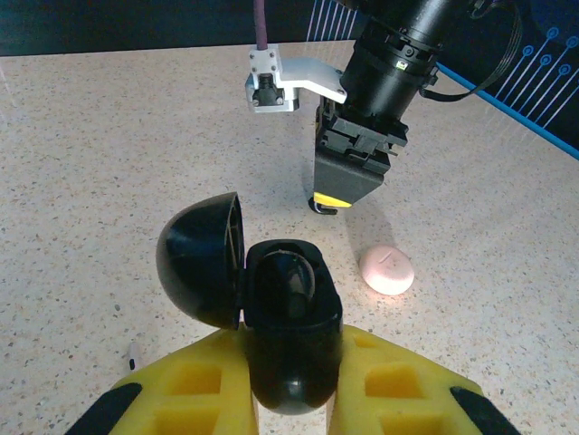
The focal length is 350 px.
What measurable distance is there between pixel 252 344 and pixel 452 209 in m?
0.409

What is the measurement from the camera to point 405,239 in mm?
368

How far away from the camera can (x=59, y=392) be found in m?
0.214

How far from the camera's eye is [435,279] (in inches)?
13.33

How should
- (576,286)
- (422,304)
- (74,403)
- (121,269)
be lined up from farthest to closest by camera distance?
1. (576,286)
2. (422,304)
3. (121,269)
4. (74,403)

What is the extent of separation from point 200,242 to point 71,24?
549 millimetres

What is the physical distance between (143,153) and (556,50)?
707 mm

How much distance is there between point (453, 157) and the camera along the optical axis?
0.504m

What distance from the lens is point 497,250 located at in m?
0.386

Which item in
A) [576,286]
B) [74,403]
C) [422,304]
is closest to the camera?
[74,403]

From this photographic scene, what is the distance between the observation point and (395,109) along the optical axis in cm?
26.1

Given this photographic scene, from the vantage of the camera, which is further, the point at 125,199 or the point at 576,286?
the point at 576,286

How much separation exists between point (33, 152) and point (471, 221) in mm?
476

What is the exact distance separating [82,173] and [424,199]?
1.221ft

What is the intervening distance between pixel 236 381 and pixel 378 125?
9.09 inches

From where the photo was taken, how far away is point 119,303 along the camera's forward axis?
0.854ft

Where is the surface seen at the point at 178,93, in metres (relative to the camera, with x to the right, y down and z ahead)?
(-0.148, -0.164, 0.469)

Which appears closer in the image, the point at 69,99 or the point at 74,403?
the point at 74,403

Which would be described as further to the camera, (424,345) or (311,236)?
(311,236)

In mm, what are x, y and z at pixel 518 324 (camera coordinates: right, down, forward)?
(212, 99, 322)

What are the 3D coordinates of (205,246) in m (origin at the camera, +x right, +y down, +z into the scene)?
(-0.015, 0.005, 0.065)

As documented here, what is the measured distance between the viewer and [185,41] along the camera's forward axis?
0.562 metres

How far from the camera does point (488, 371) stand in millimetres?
284
